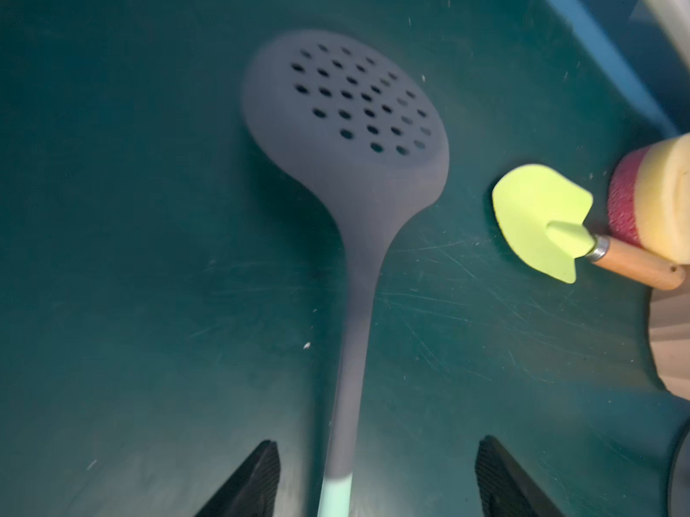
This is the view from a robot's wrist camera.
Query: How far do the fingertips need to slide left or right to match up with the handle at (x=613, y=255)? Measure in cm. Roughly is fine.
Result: Right by 19cm
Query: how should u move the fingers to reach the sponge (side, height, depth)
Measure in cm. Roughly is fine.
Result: Right by 22cm, up by 4cm, forward by 16cm
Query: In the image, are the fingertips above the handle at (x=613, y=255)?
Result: No
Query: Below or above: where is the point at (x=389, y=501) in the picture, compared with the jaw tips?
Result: Below
